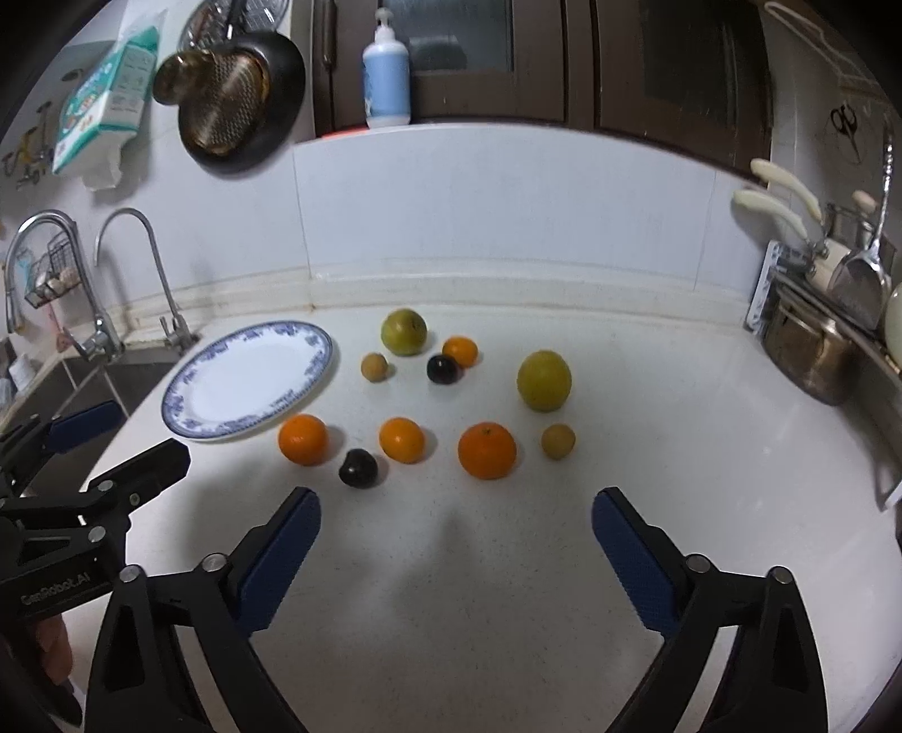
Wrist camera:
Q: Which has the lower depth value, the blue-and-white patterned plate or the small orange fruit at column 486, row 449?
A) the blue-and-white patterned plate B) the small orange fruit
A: B)
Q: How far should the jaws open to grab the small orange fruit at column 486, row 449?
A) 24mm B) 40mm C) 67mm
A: B)
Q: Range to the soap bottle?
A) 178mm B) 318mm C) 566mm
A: B)
